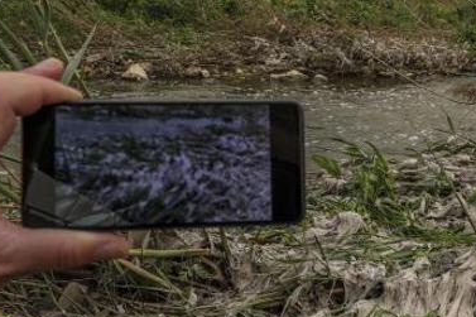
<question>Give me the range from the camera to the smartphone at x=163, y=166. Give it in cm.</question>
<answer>about 35.8 centimetres</answer>
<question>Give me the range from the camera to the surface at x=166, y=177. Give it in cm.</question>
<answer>about 35.9 centimetres</answer>
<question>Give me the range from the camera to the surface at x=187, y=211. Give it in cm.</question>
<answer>about 36.4 centimetres</answer>
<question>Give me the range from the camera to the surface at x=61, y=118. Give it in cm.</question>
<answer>about 32.4 centimetres</answer>
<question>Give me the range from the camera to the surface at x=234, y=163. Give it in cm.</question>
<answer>about 36.1 centimetres</answer>
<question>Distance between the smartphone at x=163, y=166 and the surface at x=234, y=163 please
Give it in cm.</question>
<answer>about 3.7 centimetres</answer>
